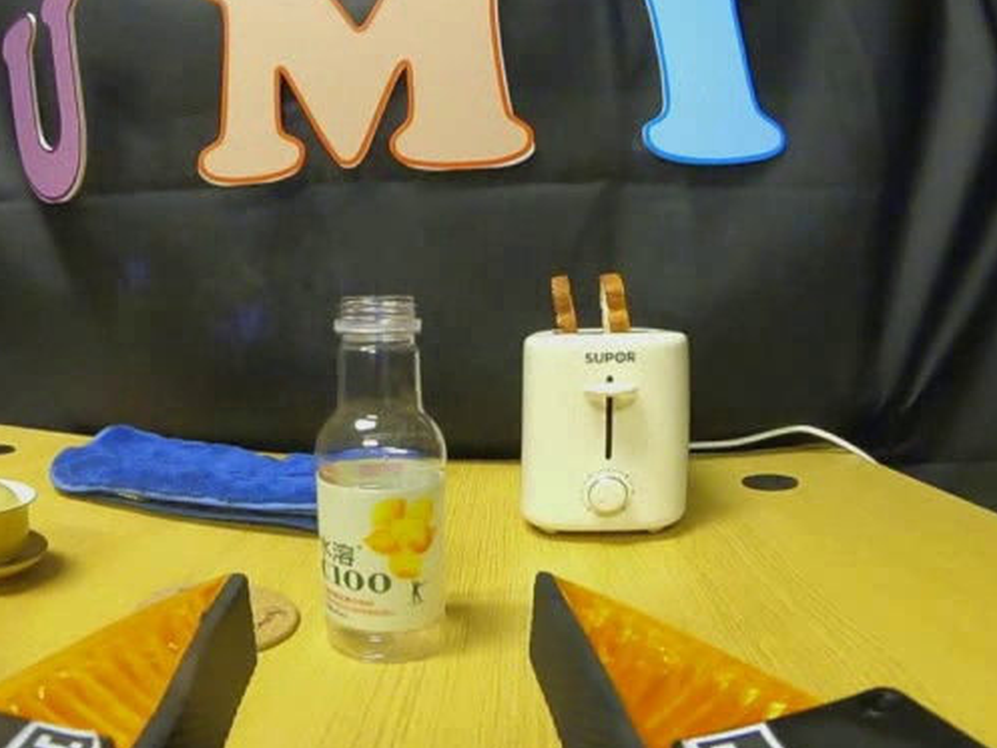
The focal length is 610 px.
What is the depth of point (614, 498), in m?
0.40
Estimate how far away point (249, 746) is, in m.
0.18
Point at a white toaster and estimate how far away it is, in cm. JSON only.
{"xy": [608, 378], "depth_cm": 41.2}
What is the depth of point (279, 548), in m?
0.41
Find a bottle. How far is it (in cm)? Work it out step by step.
Position in the image: (376, 438)
Opposite edges: (317, 479), (442, 479)
Apparent size = 442 - 317 = 125 px
Real size ≈ 5.6 cm
Depth = focal length · real size / apparent size = 610 · 5.6 / 125 = 27.3 cm
